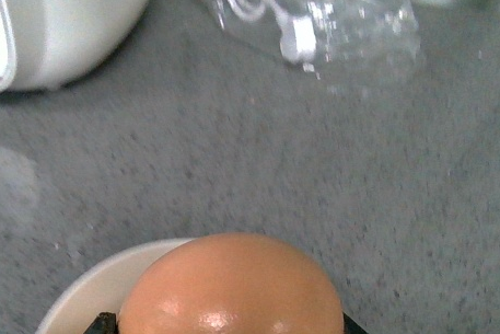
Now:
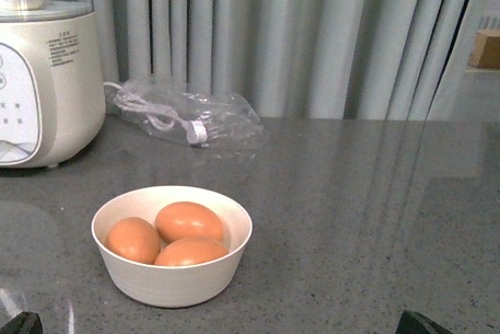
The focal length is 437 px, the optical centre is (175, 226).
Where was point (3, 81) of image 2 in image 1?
out of view
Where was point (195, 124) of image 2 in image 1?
[298, 25]
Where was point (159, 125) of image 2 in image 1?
[240, 8]
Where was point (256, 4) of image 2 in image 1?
out of view
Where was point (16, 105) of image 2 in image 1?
out of view
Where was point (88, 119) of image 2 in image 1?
[111, 11]
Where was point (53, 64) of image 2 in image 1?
out of view
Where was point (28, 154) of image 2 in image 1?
out of view
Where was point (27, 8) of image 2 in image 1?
out of view
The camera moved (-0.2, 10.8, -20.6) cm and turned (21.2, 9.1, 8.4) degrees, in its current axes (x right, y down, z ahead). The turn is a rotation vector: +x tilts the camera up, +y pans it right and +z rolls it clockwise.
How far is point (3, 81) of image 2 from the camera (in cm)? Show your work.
Same point in image 1: out of view, so can't triangulate
Estimated depth ≈ 43.5 cm
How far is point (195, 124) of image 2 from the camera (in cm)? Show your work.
Same point in image 1: (298, 25)
Lens distortion: small
With the camera's turn undone = (298, 25) rotated by (-21.2, -9.1, -8.4) degrees = (202, 193)
Disparity in y = 193 − 124 = 69 px
Pixels from centre = 193 − 226 = -33 px
Depth = (focal length × move down − pixels from centre × move ahead) ÷ disparity = (437 × 10.8 − (-33) × (-20.6)) ÷ 69 = (4719.6 − 679.8) ÷ 69 = 4039.8 ÷ 69 = 58.5 cm
